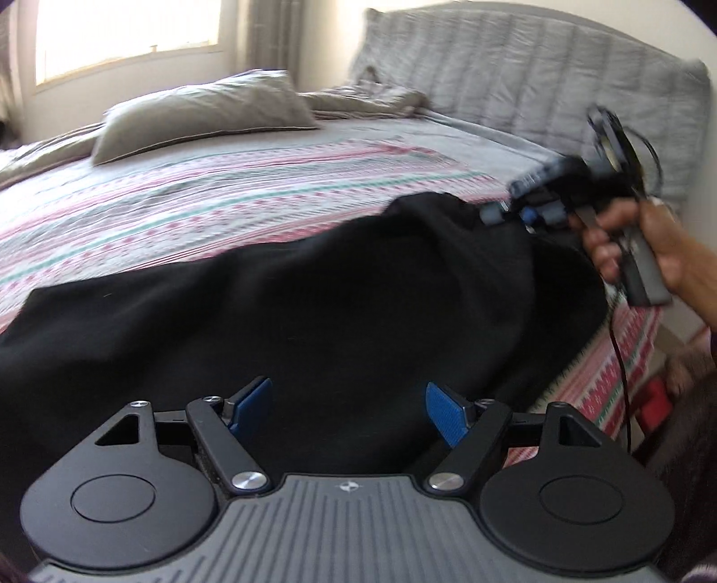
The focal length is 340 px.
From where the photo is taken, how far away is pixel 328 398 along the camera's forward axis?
186mm

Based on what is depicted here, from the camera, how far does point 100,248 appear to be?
0.306 m

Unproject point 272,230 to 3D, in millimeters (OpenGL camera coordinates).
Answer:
(-80, 82, -351)

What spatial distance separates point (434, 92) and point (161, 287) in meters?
1.426

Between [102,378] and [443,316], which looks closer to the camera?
[102,378]

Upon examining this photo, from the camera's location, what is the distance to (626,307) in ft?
0.943

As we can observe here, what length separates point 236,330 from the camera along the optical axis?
0.712 feet

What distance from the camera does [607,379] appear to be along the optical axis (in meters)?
0.211

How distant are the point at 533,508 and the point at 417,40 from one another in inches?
68.25

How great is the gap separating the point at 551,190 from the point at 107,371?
15.21 inches

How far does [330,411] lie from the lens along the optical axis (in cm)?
17.9

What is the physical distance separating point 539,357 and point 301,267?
19.5 centimetres

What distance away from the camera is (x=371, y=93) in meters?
1.373

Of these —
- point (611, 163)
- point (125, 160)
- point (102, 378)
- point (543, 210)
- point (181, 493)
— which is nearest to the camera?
point (181, 493)

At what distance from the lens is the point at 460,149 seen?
2.852 ft

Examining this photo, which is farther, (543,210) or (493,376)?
(543,210)

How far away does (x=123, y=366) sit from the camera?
0.590 feet

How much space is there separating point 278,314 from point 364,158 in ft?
1.704

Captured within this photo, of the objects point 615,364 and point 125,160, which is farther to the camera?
point 125,160

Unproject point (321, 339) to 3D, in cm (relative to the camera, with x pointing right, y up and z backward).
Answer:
(-1.6, -2.2, -22.0)

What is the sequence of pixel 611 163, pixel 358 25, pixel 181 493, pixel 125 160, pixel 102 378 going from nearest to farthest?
1. pixel 181 493
2. pixel 102 378
3. pixel 611 163
4. pixel 125 160
5. pixel 358 25

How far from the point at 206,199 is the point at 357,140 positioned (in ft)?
1.644

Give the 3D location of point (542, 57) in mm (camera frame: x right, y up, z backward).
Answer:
(699, 889, -783)
